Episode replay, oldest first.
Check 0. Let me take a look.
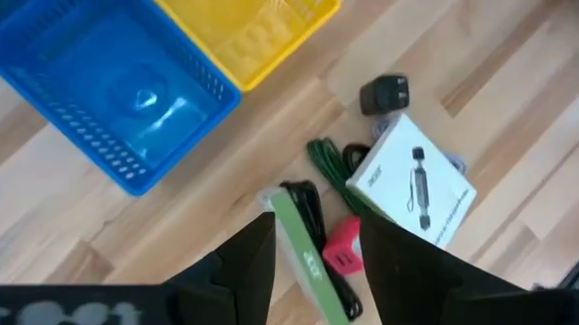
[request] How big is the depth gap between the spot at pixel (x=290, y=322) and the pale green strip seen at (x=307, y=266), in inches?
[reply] 3.4
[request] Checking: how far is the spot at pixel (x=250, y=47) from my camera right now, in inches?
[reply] 12.2
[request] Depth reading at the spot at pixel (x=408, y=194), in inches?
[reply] 11.4
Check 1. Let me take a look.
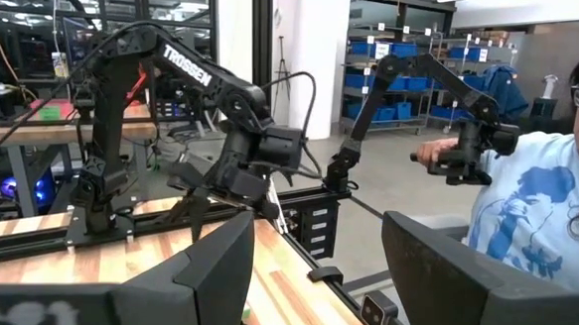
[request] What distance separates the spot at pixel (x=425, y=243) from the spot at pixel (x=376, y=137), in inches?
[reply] 221.9
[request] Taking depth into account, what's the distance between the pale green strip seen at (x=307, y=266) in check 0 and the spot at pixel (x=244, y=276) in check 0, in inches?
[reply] 7.0
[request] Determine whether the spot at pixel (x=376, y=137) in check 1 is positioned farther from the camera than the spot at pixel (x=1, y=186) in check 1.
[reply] Yes
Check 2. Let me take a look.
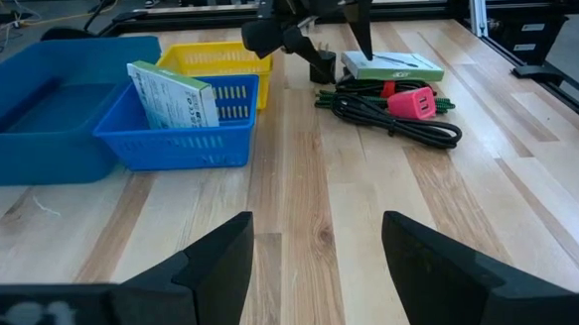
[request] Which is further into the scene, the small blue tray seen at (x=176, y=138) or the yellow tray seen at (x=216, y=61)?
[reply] yellow tray
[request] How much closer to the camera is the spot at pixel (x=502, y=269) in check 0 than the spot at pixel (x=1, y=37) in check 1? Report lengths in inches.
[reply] 116.2
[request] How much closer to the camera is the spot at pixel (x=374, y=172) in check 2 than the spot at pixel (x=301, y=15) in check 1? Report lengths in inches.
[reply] 144.3
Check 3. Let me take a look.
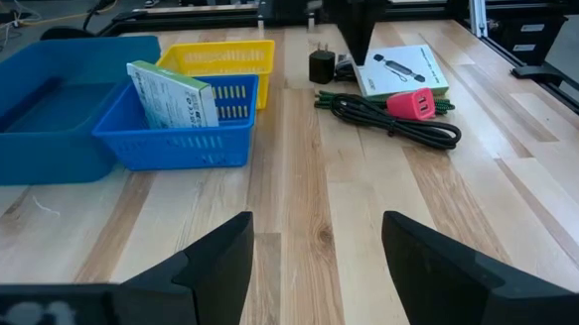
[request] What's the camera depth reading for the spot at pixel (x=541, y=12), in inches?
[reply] 27.3
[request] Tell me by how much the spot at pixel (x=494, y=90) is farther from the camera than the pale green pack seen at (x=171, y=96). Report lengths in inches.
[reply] 5.1
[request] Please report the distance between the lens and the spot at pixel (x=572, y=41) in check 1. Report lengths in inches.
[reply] 169.7
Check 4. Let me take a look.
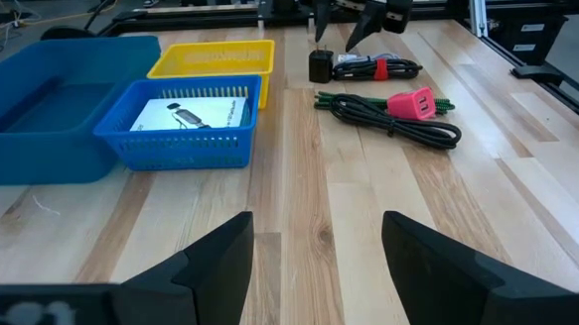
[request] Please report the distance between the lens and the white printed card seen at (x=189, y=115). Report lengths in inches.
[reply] 14.0
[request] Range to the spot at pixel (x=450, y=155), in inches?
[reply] 13.7
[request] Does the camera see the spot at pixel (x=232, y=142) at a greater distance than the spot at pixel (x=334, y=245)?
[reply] Yes
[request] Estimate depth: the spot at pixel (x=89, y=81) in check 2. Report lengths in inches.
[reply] 20.0
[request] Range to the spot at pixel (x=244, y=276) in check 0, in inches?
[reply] 2.5
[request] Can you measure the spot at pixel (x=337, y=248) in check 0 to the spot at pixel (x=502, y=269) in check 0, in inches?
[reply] 8.5
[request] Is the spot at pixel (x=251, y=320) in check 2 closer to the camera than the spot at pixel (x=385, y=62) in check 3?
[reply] Yes
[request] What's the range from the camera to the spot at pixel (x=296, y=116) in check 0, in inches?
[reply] 12.6
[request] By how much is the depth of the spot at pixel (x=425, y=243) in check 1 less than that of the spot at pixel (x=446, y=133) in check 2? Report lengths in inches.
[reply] 10.6
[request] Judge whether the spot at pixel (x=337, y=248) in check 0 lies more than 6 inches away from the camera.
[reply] Yes
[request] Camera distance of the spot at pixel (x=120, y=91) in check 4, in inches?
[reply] 14.2
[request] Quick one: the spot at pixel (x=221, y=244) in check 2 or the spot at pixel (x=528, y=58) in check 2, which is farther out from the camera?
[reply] spot at pixel (x=528, y=58) in check 2
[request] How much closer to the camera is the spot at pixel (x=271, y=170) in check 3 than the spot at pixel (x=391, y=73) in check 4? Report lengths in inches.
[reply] 5.7
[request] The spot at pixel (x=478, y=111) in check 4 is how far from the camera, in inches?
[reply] 16.2
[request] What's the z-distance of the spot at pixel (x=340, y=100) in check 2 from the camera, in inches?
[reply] 15.8
